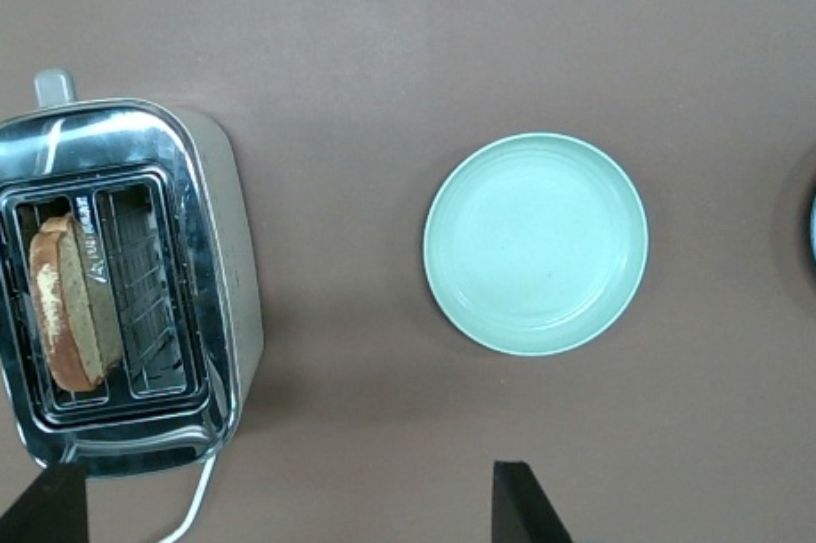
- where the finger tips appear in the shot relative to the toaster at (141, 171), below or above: Below.
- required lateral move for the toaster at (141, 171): Left.
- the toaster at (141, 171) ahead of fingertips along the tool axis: 0.276 m.
